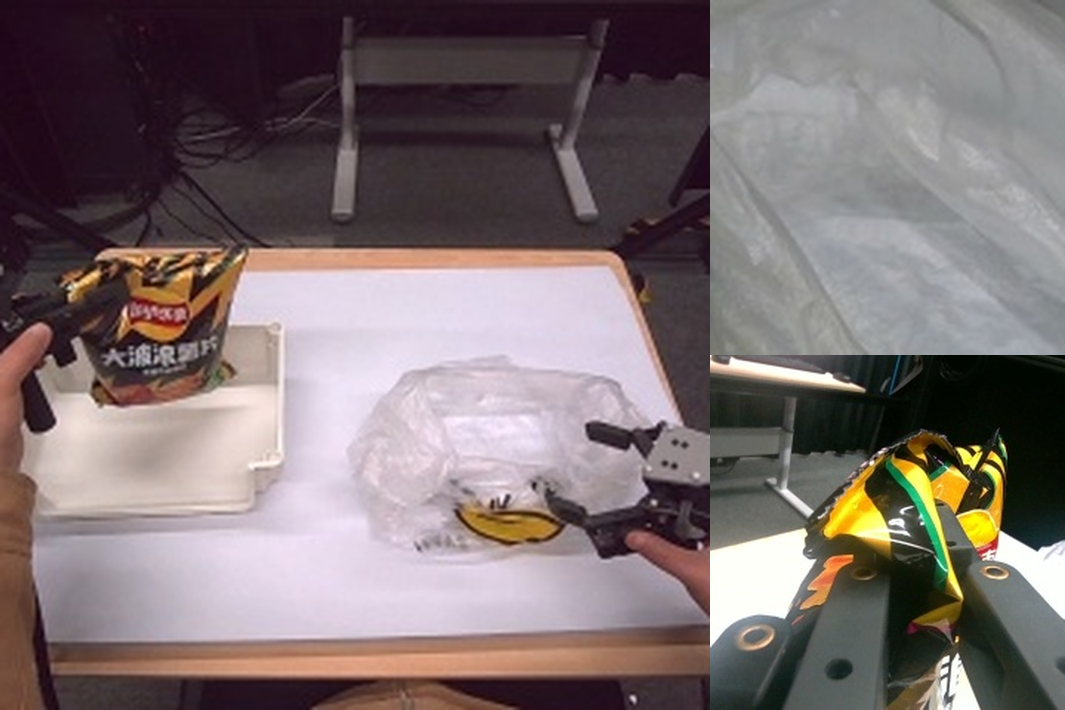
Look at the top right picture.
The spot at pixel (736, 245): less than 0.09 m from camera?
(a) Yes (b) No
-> b
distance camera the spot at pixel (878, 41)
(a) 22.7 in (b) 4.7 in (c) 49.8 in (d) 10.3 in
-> d
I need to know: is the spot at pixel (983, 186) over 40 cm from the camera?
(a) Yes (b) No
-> b
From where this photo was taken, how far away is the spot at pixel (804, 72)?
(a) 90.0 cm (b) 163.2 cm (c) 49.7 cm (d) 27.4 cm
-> d
